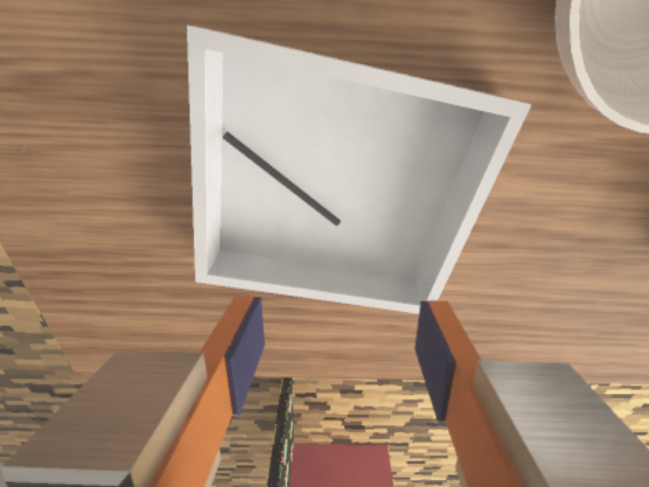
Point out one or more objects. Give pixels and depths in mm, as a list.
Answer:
- tray (344, 162): 177 mm

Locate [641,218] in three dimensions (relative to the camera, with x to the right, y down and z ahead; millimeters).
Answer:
(199, -16, 196)

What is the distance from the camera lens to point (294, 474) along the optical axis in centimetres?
154.8

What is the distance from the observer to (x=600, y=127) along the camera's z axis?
6.65 inches

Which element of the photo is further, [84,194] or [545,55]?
[84,194]

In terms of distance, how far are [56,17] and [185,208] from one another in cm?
10.0

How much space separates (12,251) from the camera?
8.41 inches

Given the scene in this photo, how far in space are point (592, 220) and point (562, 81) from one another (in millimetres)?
92

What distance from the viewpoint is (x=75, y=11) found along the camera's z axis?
0.148m

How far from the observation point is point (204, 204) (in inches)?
6.42

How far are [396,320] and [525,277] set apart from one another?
0.312 feet

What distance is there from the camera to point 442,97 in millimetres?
136

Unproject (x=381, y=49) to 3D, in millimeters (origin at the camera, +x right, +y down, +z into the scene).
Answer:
(27, -92, 153)

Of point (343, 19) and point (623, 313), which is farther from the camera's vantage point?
point (623, 313)

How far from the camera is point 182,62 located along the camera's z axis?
157mm

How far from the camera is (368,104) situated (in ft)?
0.532

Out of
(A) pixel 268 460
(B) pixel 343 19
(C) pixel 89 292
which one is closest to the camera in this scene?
(B) pixel 343 19

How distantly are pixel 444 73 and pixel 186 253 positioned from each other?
18.4 cm
